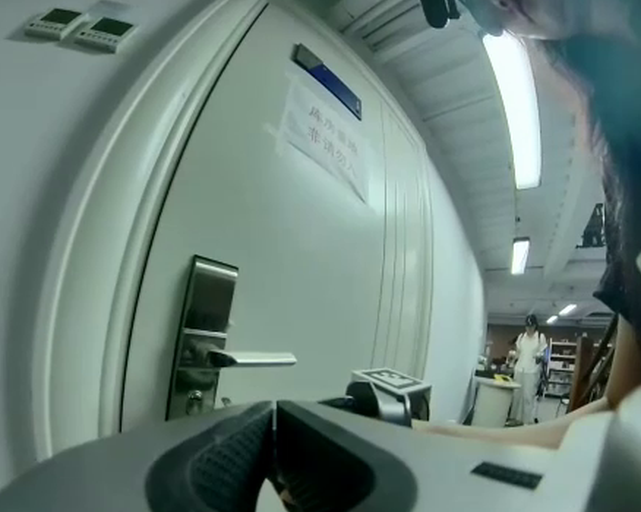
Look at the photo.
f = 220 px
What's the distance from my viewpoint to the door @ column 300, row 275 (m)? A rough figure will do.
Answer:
0.40
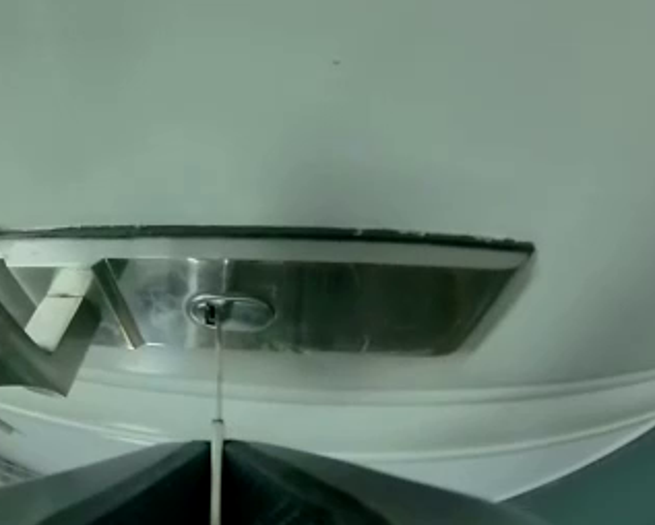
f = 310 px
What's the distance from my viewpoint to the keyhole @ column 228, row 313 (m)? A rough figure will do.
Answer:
0.12
